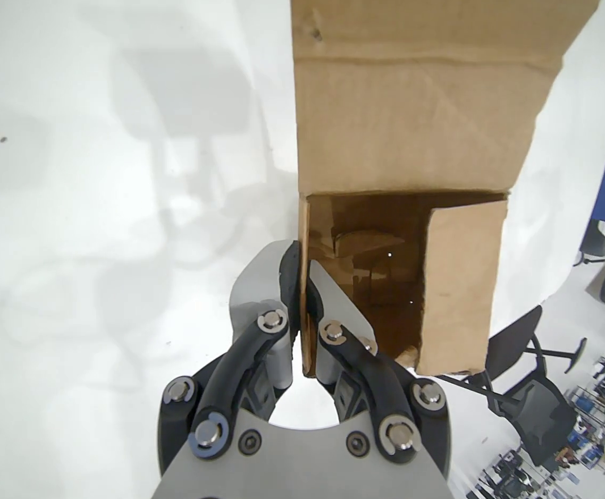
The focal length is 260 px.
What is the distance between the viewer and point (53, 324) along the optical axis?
148 mm

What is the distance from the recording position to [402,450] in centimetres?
5.2

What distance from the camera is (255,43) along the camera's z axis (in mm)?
145

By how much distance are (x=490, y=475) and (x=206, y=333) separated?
6836 mm

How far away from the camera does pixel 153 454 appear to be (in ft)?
0.705

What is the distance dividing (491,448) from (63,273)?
19.862 feet

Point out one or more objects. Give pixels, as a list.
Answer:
- carton [411, 112]

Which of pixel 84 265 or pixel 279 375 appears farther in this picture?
pixel 84 265

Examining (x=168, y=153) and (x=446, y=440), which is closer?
(x=446, y=440)

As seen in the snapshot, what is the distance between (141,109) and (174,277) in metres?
0.100

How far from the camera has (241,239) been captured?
182mm

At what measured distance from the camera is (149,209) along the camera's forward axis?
151 millimetres

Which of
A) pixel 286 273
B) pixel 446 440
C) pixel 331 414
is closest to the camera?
pixel 446 440

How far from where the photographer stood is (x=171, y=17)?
0.126 metres

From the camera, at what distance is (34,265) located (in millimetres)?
134

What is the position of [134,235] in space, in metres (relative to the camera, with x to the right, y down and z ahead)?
(-0.102, -0.009, 0.152)

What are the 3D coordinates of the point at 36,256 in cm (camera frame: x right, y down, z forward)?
(-15.0, 0.4, 13.3)

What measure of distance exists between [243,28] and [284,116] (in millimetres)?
49
